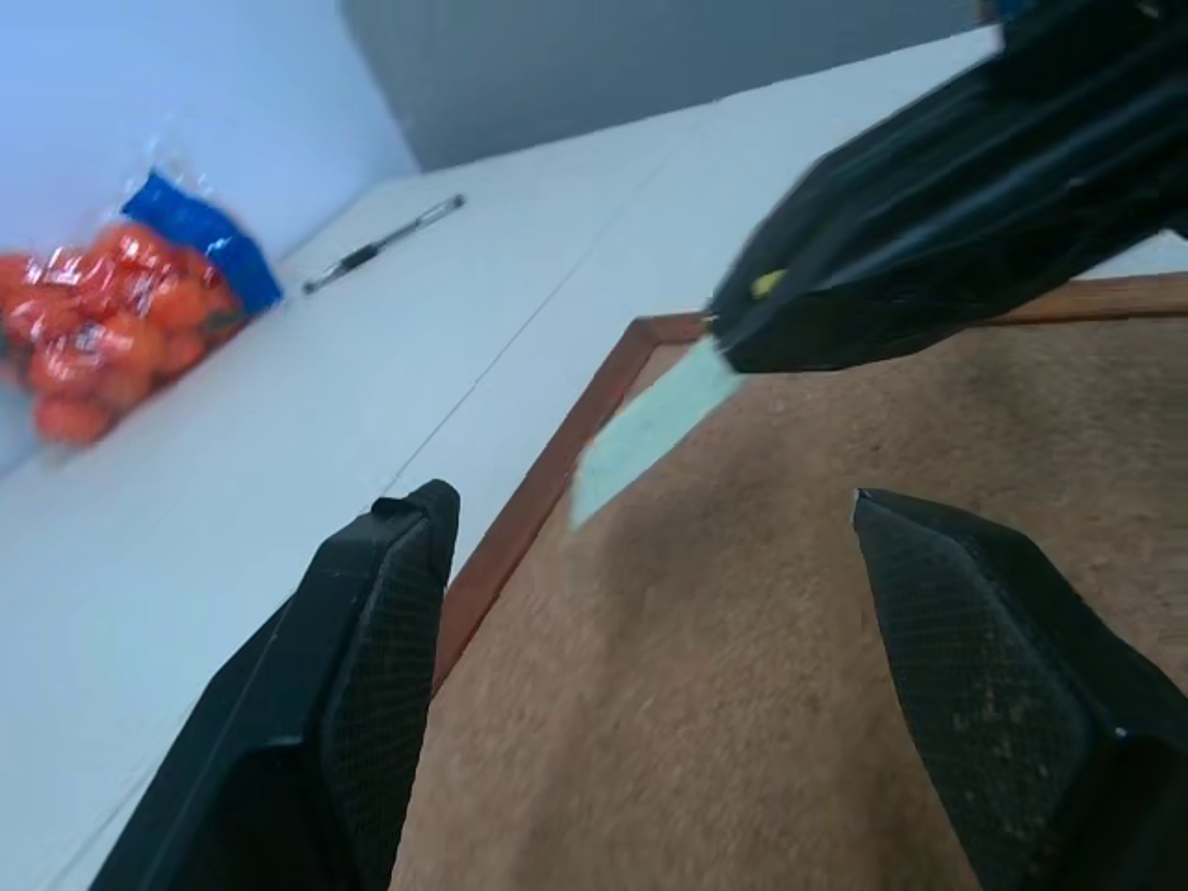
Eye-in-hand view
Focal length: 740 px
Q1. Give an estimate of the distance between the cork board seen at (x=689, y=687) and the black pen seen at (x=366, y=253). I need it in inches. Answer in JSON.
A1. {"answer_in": 20}

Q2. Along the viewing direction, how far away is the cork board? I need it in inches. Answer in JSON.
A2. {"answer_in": 7}

